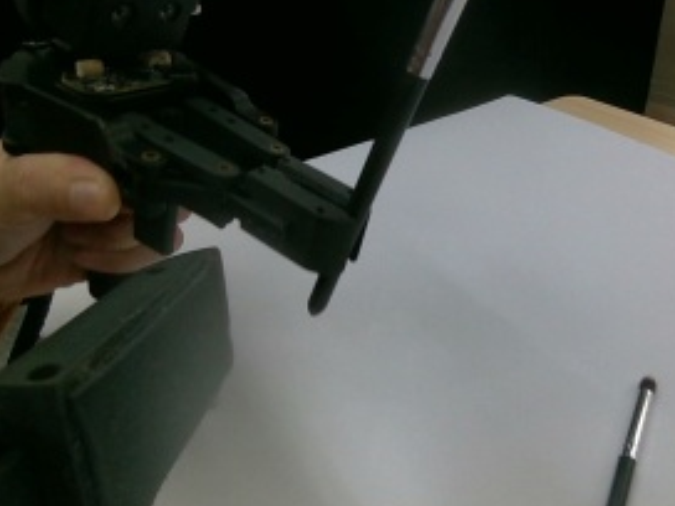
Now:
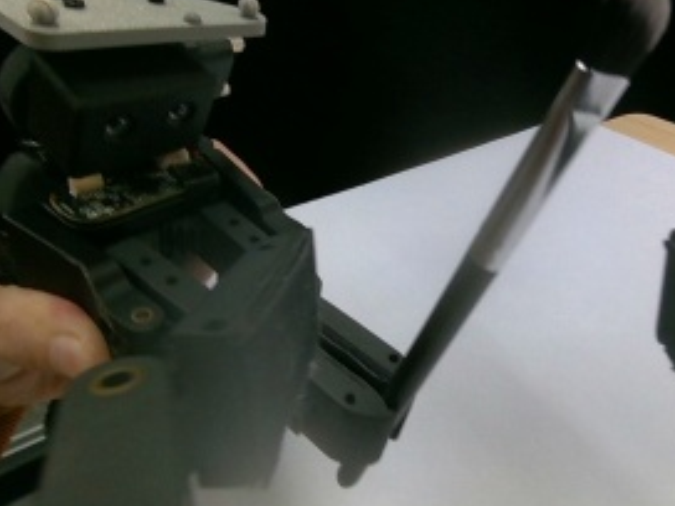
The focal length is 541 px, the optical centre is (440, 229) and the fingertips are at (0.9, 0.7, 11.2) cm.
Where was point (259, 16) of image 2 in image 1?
out of view
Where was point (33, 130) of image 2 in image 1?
[45, 22]
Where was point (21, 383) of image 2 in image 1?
[14, 270]
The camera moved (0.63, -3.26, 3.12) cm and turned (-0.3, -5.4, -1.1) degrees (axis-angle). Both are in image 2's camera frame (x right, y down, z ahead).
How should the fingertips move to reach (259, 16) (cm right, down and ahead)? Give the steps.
In image 1: out of view, so can't triangulate
Estimated depth ≈ 15.6 cm
Right of the camera = (x - centre x) * depth / focal length = (259 - 440) * 15.6 / 541 = -5.2 cm
Down from the camera = (y - centre y) * depth / focal length = (16 - 229) * 15.6 / 541 = -6.1 cm
From the fingertips = (right, down, depth) - fingertips = (-5.2, -6.1, 15.6) - (0.9, 0.7, 11.2) = (-6.1, -6.8, 4.4) cm
Between the fingers? no
